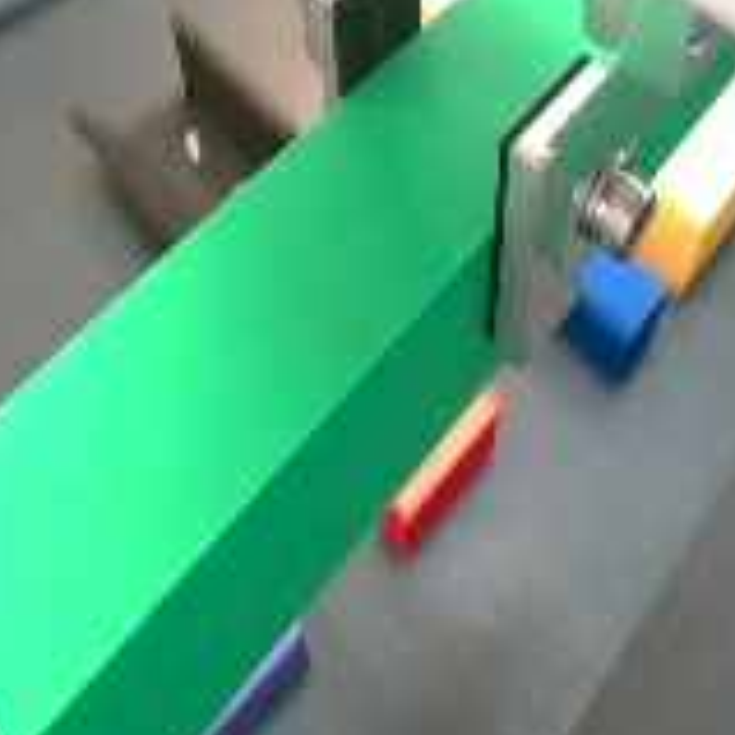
- How far does the point at (25, 164) lie from the point of view of this shot? Report lengths in inches. Reply in plain English.
- Around 19.3 inches.
- Is the point at (589, 330) nearer to the camera than the point at (94, 11), or the other way round? Reply in plain English.
- The point at (589, 330) is in front.
- How far away from the viewer does the point at (325, 529) sit? Report lengths in inches. Reply in plain English.
- That's 4.6 inches.
- Who's farther from the camera here, the point at (630, 630) or the point at (335, 39)? Reply in plain English.
- The point at (630, 630) is farther.
- Say how far the point at (117, 547) is from the point at (335, 39). Report lengths in inches. Reply in plain English.
- It comes to 3.1 inches.
- depth from camera for the point at (117, 547)
Report lengths in inches. Reply in plain English.
- Looks like 3.8 inches.
